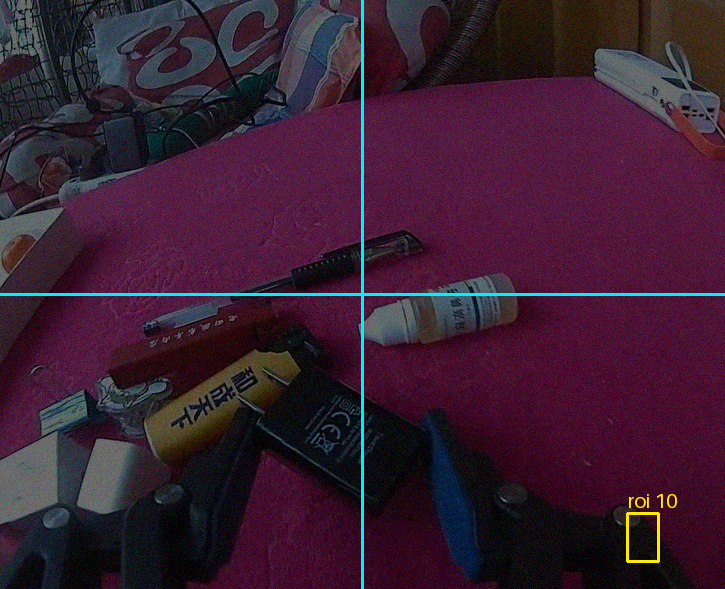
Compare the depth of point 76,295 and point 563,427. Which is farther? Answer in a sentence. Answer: Between point 76,295 and point 563,427, the one lying at greater depth is point 76,295.
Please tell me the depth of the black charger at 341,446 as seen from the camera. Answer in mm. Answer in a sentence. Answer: The black charger at 341,446 sits 103 mm from the camera.
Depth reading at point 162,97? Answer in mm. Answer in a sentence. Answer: The estimated depth of point 162,97 from the camera is 631 mm.
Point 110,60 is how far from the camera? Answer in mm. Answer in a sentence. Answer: The scene depth at point 110,60 is 632 mm.
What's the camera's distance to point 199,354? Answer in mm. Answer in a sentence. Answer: The camera is separated from point 199,354 by 157 mm.
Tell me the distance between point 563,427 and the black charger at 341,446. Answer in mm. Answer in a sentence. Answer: As the crow flies, point 563,427 to the black charger at 341,446 is 78 mm.
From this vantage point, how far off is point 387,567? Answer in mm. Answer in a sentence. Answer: The estimated depth of point 387,567 from the camera is 100 mm.
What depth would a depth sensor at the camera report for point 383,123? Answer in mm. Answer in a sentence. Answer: The depth of point 383,123 is 314 mm.
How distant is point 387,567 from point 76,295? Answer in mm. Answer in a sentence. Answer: The estimated distance from point 387,567 to point 76,295 is 259 mm.
